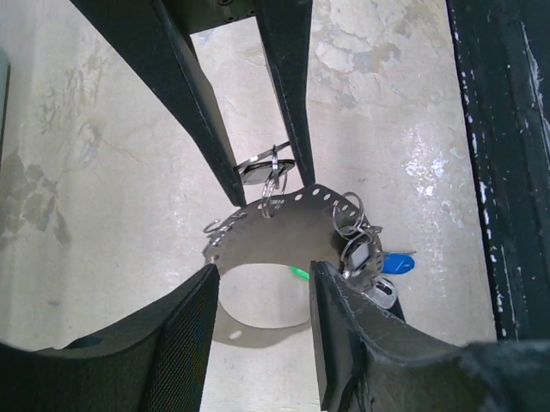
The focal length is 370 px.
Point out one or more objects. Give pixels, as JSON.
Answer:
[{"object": "keyring", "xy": [297, 220]}]

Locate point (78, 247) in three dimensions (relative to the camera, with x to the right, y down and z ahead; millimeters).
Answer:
(-177, 38, 337)

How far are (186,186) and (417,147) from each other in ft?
0.696

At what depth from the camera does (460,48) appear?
0.348m

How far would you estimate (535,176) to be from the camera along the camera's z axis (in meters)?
0.305

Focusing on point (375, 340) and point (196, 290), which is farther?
point (196, 290)

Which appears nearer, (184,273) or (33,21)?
(184,273)

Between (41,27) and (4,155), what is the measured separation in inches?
5.98

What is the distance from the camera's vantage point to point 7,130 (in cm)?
38.0

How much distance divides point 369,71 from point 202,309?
1.012 feet

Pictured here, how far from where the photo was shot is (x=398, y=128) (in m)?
0.335

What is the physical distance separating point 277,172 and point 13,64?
39.9 cm

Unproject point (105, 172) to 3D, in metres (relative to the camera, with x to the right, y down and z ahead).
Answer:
(-0.161, -0.032, 0.355)

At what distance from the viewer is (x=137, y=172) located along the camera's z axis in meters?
0.351

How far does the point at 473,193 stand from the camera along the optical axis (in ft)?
1.021

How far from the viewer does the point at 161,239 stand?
33.1cm

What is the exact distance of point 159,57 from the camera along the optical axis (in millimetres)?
111

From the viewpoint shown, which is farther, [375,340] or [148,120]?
[148,120]
